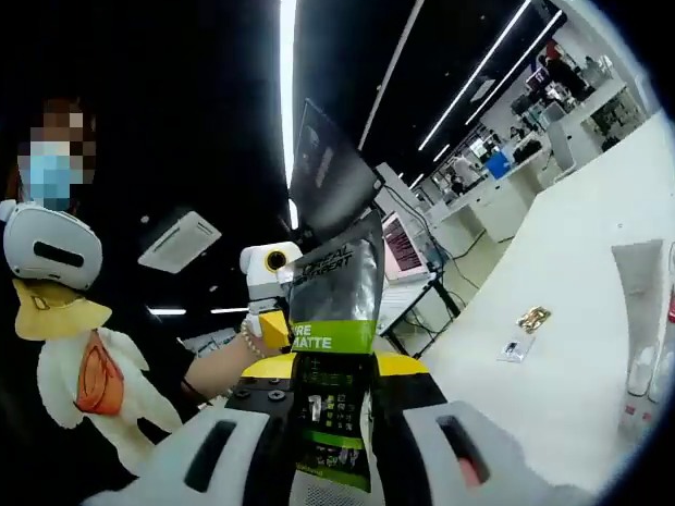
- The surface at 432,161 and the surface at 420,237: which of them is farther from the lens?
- the surface at 432,161
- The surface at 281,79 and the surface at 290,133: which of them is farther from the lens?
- the surface at 290,133
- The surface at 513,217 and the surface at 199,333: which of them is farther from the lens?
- the surface at 199,333
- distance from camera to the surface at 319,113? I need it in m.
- 0.58 m
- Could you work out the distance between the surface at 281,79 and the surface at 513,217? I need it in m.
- 2.81 m
